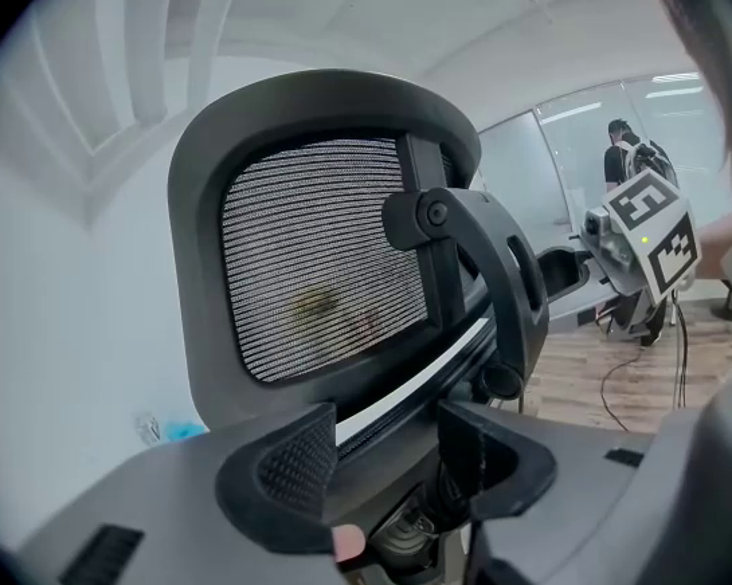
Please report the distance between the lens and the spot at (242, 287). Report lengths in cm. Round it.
about 9 centimeters

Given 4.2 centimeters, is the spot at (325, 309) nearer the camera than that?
no

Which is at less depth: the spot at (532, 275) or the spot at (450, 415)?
the spot at (450, 415)

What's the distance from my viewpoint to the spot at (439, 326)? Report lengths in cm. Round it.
about 12 centimeters

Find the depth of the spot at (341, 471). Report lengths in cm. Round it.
about 7 centimeters

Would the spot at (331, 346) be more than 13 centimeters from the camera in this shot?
no

